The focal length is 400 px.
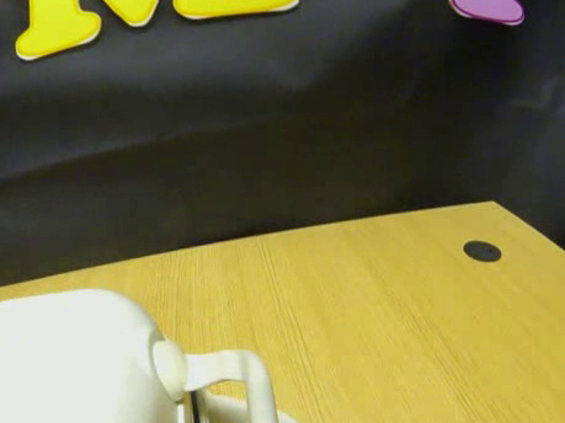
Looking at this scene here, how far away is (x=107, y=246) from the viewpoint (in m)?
0.491

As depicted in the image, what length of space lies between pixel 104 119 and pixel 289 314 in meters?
0.331

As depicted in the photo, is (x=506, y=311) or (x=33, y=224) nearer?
(x=506, y=311)

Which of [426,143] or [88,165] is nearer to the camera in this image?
[88,165]

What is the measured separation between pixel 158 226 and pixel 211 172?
108 millimetres

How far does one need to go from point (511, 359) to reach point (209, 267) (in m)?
0.368

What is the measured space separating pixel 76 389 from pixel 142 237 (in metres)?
0.390

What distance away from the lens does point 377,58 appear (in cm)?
45.1

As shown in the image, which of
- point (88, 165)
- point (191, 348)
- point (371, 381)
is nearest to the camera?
point (371, 381)

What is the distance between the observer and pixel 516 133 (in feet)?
1.738

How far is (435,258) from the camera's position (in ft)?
1.508

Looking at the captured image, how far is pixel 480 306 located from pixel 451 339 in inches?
2.68

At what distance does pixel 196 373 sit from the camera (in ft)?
0.506

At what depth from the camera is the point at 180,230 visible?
0.508 meters

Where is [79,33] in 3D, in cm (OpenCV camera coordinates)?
(-22.6, -25.0, 36.7)

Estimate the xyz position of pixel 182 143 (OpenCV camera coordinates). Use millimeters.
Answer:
(-117, -97, 455)

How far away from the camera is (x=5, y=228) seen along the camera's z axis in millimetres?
440

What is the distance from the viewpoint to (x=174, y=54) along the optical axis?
0.404 meters

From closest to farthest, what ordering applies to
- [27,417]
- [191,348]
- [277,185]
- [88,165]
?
[27,417] < [191,348] < [88,165] < [277,185]

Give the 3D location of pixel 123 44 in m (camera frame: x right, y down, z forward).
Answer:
(-0.174, -0.228, 0.387)

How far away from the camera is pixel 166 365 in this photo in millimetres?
151

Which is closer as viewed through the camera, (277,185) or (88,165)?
(88,165)

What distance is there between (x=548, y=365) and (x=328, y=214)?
357mm
